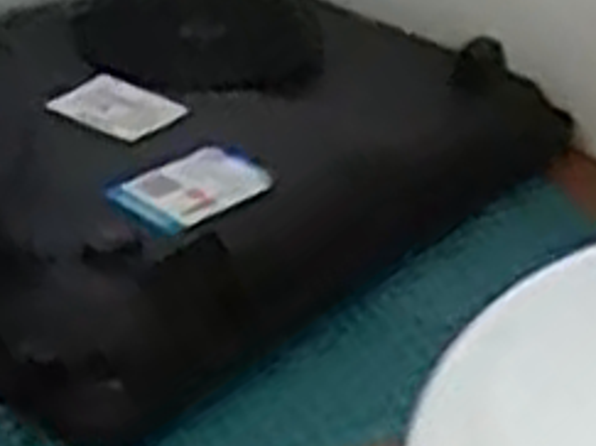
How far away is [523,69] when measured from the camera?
0.867 metres

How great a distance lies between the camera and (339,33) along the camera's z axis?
0.881m

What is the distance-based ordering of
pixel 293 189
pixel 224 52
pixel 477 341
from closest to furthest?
pixel 477 341 < pixel 293 189 < pixel 224 52

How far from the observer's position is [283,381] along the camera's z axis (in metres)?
0.694

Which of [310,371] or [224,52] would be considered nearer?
[310,371]

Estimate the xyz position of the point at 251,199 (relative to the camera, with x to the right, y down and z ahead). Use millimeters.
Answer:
(-20, -10, 726)

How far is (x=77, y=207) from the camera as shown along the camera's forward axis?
2.376 feet

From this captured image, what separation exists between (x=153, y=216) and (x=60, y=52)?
14.3cm

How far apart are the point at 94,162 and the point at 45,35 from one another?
0.354 feet

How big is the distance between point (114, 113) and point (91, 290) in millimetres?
139

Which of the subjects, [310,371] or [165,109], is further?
[165,109]

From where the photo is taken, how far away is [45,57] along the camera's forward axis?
0.807 metres

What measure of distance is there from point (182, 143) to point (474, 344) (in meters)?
0.412

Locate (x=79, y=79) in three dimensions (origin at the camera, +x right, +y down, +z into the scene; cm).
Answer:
(-10.6, -7.0, 81.8)

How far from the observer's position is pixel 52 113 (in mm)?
779

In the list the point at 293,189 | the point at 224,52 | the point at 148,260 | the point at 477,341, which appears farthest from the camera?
the point at 224,52

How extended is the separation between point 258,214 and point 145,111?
0.328 ft

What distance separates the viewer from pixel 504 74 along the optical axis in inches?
32.79

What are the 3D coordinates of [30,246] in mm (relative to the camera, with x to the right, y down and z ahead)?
(-107, 9, 677)

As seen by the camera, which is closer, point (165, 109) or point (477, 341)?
point (477, 341)

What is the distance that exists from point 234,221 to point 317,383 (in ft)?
0.253

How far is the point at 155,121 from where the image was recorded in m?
0.788

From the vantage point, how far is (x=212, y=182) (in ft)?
2.395
